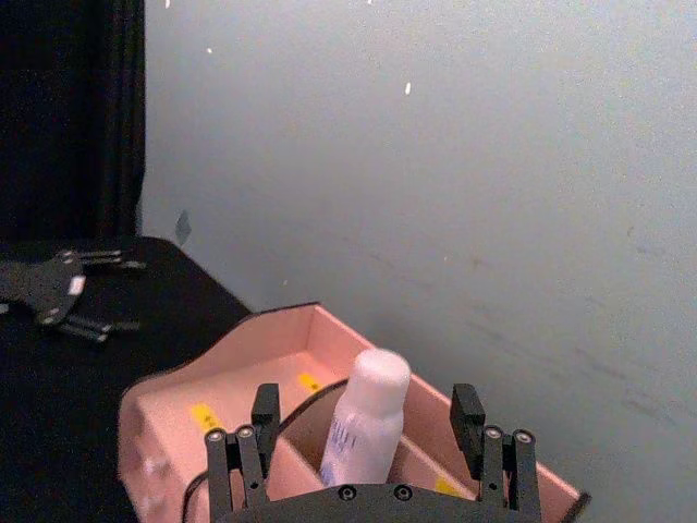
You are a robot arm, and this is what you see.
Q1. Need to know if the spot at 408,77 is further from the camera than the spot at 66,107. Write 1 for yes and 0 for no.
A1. 0

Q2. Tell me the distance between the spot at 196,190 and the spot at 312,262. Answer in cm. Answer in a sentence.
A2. The distance is about 34 cm.

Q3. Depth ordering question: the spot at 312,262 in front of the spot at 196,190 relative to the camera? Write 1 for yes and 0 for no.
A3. 1

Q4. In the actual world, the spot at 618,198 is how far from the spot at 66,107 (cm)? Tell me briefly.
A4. Just about 96 cm.

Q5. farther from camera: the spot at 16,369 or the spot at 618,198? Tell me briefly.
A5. The spot at 16,369, by depth.

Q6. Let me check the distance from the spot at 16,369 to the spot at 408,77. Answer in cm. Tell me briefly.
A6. ~51 cm

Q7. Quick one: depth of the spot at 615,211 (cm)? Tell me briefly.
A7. 32 cm from the camera.

